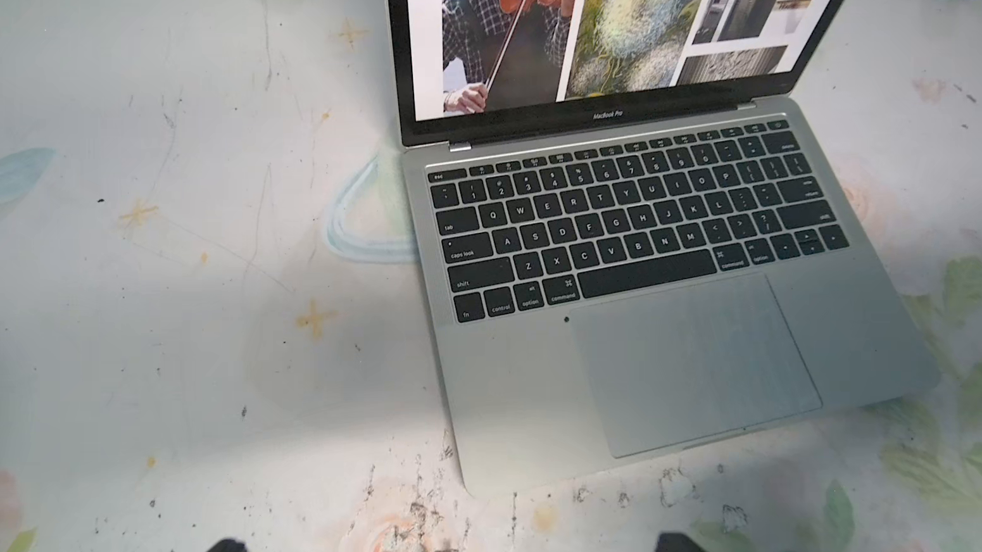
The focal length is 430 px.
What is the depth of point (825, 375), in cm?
26.6
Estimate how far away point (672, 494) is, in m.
0.24
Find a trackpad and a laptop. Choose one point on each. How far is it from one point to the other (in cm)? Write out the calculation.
Trackpad: pixel (695, 368), depth ≈ 26.2 cm
Laptop: pixel (665, 304), depth ≈ 27.3 cm
Difference in the image plane ≈ 3.8 cm
Depth difference = 27.3 - 26.2 = 1.1 cm
Straight-line distance = √(difference in the image plane² + depth difference²) = √(3.8² + 1.1²) = 4.0 cm
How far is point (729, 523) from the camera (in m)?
0.24
